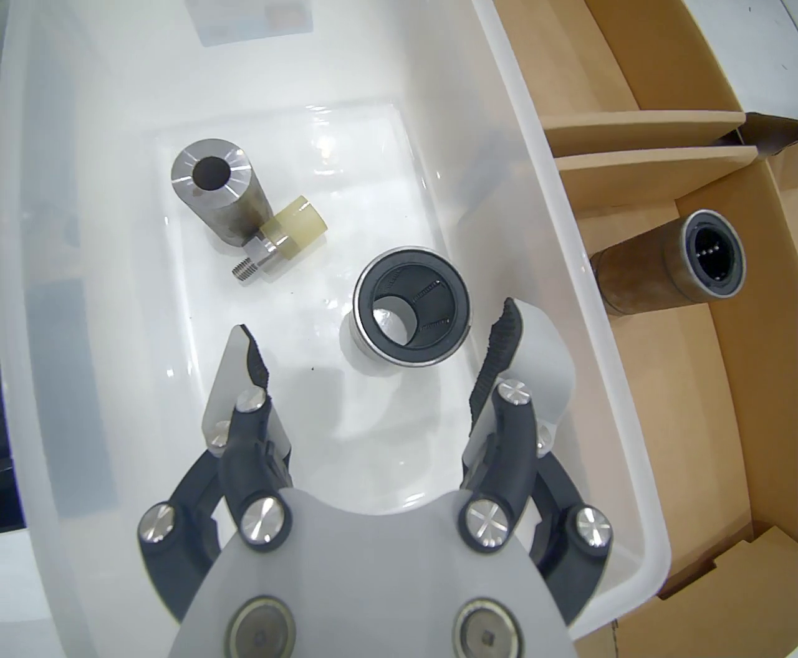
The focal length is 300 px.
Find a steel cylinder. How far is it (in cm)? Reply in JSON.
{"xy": [691, 259], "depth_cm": 14.6}
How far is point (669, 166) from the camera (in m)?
0.170
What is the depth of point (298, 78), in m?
0.181
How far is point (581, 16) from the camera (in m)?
0.256
